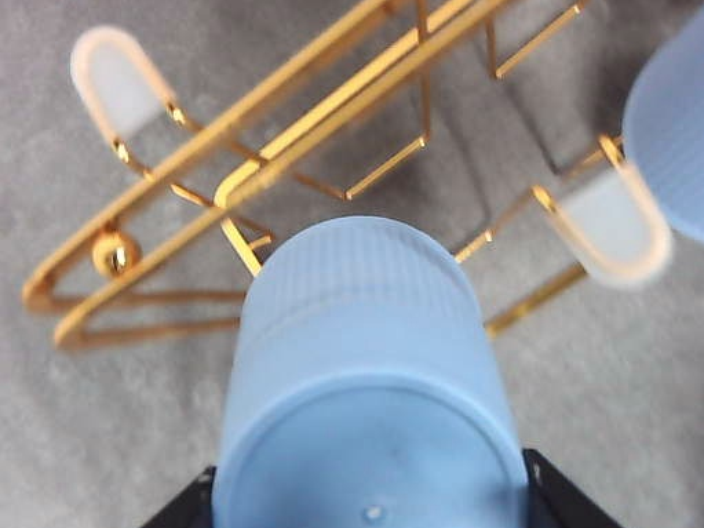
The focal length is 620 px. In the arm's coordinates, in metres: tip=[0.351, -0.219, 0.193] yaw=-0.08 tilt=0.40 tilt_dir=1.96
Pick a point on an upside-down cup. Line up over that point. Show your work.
Upside-down cup: pixel (371, 501)
Where the gripper would land: (379, 479)
Gap right in the image: about 0.001 m
Gap up in the image: about -0.001 m
Image right, in the arm's axes = (cos(yaw), sin(yaw)) = (cos(-0.08), sin(-0.08)) = (0.997, -0.080)
Image up, in the arm's axes = (-sin(yaw), cos(yaw)) = (0.080, 0.997)
Move = gap right * image right + gap up * image up = 0.001 * (0.997, -0.080) + (-0.001) * (0.080, 0.997) = (0.001, -0.001) m
Goal = tip + move = (0.351, -0.219) + (0.001, -0.001) = (0.352, -0.220) m
Distance to move = sqrt(0.001^2 + (-0.001)^2) = 0.001 m
Lined up before moving (within 0.02 m)? 0.001 < 0.02, so yes
